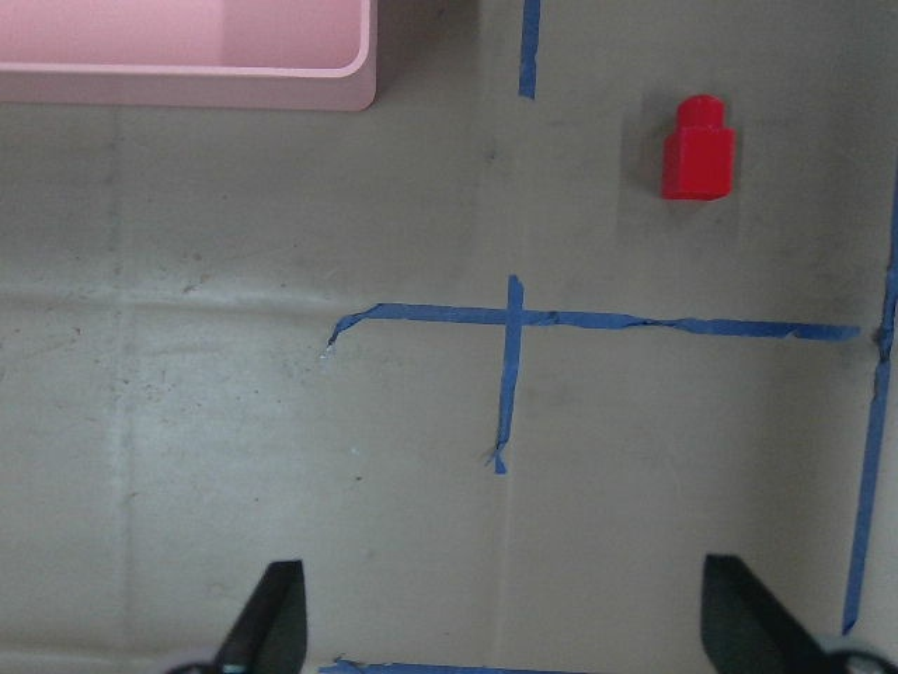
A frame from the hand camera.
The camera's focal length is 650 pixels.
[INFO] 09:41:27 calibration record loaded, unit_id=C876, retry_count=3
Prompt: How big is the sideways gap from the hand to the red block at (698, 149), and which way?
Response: I'd say 12.8 cm to the right.

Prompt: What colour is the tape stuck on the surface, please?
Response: The tape is blue.

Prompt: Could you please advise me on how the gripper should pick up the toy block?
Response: Close the fingers on two opposite flat sides of the block, then lift it straight up.

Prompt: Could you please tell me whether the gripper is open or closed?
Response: It is open.

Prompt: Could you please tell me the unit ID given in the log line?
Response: C876

